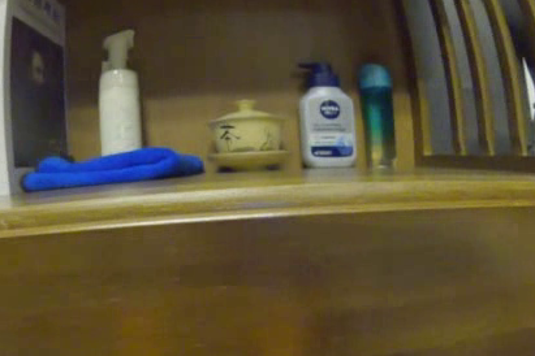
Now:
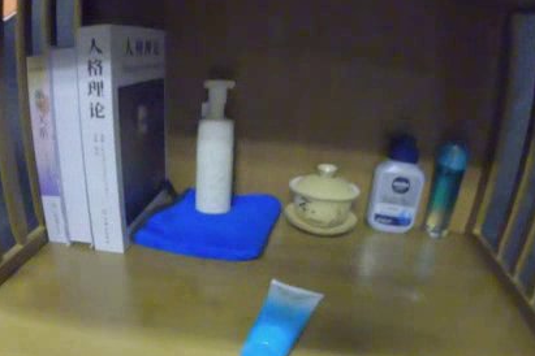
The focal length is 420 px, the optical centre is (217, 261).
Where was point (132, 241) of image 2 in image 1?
[21, 185]
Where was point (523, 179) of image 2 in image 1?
[455, 67]
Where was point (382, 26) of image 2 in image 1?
out of view
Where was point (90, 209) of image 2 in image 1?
out of view
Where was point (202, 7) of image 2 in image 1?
out of view
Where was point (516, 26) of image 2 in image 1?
out of view
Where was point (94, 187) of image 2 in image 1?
out of view
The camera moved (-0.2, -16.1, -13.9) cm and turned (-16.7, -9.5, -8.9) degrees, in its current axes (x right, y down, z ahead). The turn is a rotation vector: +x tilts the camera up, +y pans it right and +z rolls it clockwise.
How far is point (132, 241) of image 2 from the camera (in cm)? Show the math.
Same point in image 1: (21, 185)
Lens distortion: too large to triangulate
Depth ~ 45.4 cm
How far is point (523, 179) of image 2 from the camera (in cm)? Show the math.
Same point in image 1: (455, 67)
Lens distortion: too large to triangulate
Depth ~ 34.8 cm
